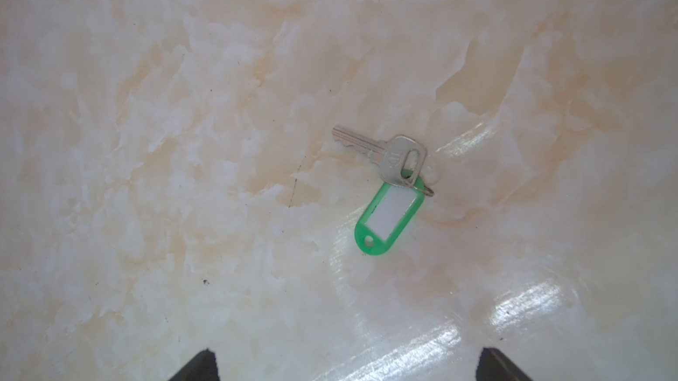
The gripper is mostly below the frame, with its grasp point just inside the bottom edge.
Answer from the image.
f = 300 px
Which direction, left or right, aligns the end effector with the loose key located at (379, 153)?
Confirmed: right.
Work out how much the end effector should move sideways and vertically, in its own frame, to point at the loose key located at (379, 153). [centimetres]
You'd move 1.9 centimetres right and 3.6 centimetres up.
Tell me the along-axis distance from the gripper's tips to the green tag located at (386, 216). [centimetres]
About 7.9 centimetres, forward only.
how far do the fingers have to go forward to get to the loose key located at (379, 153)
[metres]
0.092 metres or so.
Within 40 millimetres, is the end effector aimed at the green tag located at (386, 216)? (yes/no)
Yes
